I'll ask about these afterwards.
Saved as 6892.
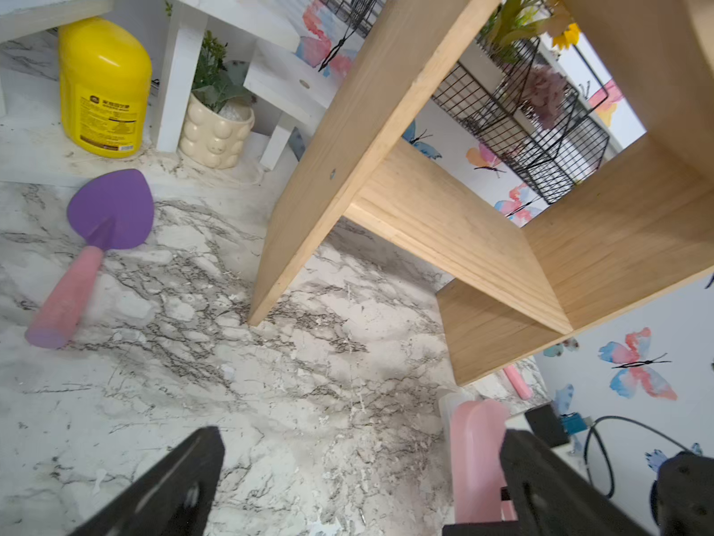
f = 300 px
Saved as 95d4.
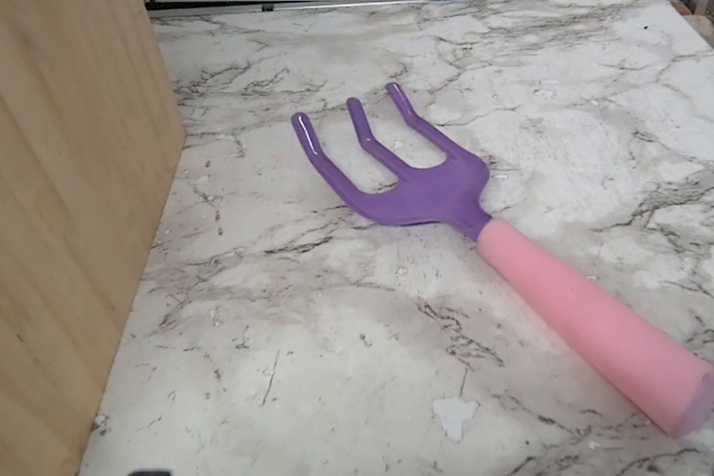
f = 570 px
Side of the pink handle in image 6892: left.
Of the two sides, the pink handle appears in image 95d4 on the right.
